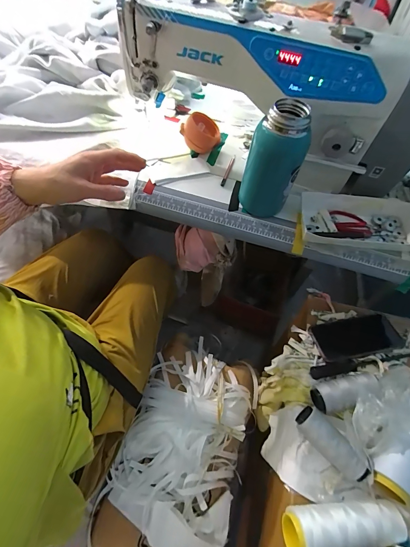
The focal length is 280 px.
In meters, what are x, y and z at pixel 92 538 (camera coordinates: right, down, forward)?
(-0.192, 0.450, 0.494)

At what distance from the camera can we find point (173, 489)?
1.706 ft

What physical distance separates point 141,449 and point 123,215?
99.8 cm

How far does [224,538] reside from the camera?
1.573 ft

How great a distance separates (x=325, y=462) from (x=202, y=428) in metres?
0.22

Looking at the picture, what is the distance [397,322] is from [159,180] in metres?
0.56

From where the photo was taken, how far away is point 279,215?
503mm

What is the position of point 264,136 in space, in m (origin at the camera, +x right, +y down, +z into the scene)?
(0.083, -0.191, 0.390)

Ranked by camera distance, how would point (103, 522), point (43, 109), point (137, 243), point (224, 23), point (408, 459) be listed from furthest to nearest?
point (137, 243) → point (43, 109) → point (103, 522) → point (408, 459) → point (224, 23)

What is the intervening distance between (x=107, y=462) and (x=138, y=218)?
0.99 m

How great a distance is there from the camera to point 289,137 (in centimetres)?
36.5

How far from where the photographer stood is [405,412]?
0.46 m

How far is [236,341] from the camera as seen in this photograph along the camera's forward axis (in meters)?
1.15

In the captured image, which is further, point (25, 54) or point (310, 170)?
point (25, 54)

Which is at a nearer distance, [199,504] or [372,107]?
[372,107]

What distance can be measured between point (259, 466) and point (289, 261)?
0.66 meters

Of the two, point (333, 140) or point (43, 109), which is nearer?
point (333, 140)

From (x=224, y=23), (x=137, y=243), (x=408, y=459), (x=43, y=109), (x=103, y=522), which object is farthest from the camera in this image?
(x=137, y=243)

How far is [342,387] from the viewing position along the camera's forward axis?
0.49 metres

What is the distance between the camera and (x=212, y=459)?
55.3 cm

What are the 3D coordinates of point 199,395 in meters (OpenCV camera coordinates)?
(-0.013, 0.252, 0.596)

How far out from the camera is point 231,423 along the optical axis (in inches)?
23.05

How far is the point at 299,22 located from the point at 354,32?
77 millimetres
